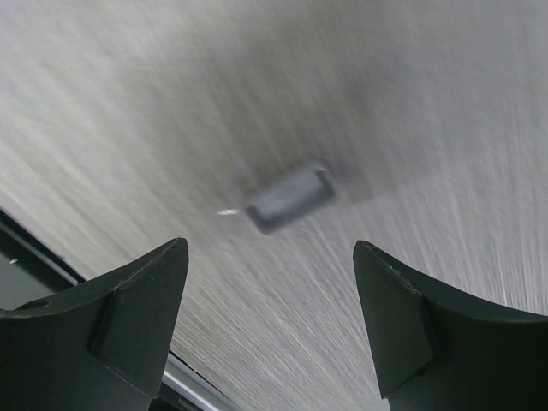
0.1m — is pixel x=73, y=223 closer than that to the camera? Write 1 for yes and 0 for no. 0
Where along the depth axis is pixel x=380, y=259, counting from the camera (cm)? Estimated at 11.3cm.
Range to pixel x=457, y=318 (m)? About 0.064m.
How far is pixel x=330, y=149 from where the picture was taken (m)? Pixel x=330, y=149 sits about 0.156m away.
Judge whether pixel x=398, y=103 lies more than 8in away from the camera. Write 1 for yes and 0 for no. 0
